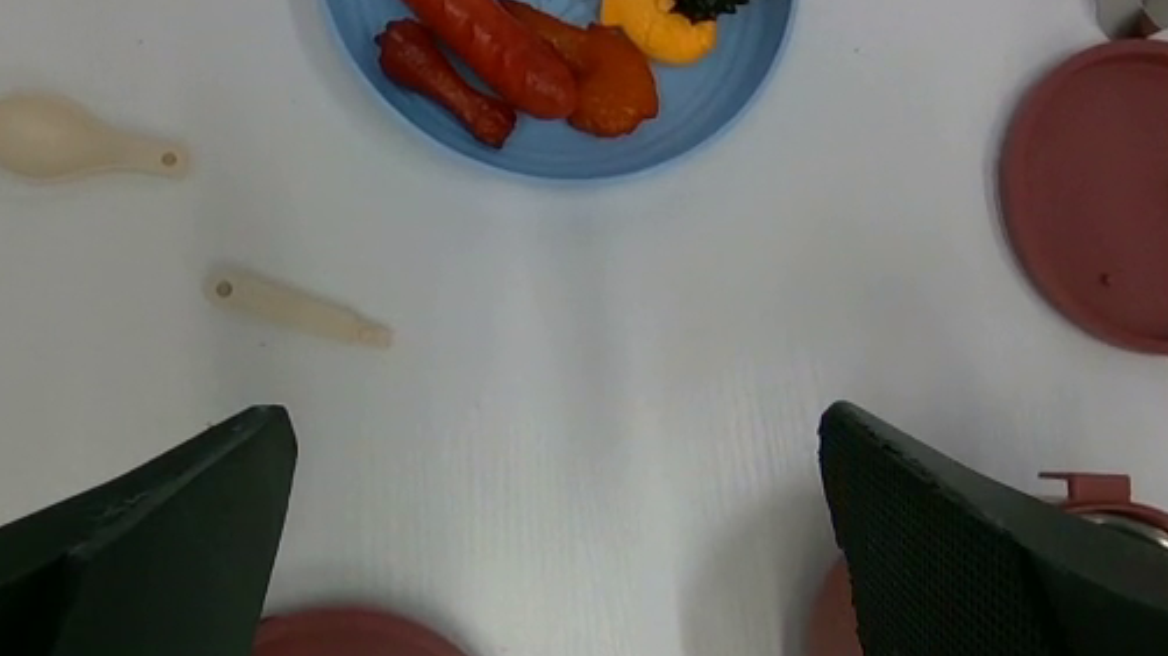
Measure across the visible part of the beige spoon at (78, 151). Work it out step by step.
Real size ≈ 2.7 cm
Endpoints: (75, 178), (85, 109)
Size in pixels = sqrt((85 - 75)^2 + (178 - 109)^2) = 70 px
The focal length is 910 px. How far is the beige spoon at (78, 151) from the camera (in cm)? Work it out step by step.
Depth = focal length * real size / size in pixels = 910 * 2.7 / 70 = 35.1 cm
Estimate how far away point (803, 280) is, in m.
0.390
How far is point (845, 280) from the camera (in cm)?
39.2
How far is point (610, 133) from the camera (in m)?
0.370
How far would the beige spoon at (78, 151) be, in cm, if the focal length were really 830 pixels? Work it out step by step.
Depth = focal length * real size / size in pixels = 830 * 2.7 / 70 = 32.0 cm
